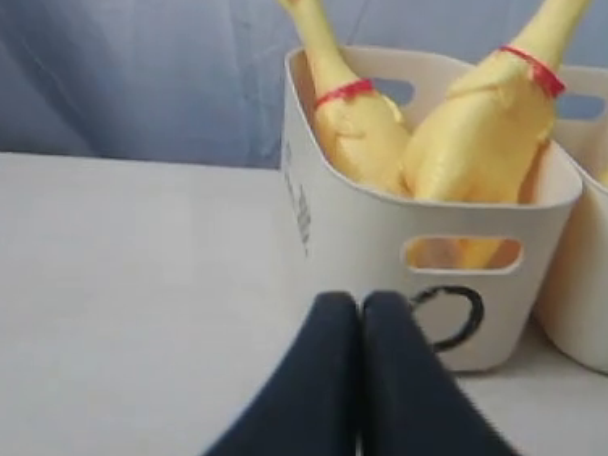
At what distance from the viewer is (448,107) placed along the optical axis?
1.752 feet

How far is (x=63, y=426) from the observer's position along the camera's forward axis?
0.489m

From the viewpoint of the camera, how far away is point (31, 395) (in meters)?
0.505

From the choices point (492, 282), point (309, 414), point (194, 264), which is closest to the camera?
point (309, 414)

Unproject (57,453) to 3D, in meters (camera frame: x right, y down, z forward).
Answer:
(-0.136, 0.123, 0.473)

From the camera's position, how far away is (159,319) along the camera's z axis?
0.573 m

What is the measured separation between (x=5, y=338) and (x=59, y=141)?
0.497 meters

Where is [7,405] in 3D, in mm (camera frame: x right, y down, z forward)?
(-172, 102, 497)

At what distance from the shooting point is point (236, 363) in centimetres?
54.7

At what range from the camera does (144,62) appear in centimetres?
86.3

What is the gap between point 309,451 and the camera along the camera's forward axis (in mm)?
78

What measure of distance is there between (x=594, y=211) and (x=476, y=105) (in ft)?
0.344

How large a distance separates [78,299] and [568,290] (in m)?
0.344

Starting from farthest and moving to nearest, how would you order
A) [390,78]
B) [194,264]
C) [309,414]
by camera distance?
[390,78] → [194,264] → [309,414]

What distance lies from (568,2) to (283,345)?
31.1cm

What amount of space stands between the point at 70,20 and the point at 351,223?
0.510 meters

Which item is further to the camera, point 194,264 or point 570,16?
point 194,264

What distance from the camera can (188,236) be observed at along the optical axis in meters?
0.658

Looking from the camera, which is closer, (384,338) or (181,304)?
(384,338)

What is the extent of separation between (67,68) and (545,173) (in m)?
0.584

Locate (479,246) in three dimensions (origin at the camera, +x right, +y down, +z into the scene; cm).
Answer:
(11.5, 1.2, 52.1)

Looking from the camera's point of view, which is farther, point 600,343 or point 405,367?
point 600,343

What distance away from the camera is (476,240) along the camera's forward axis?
0.515m
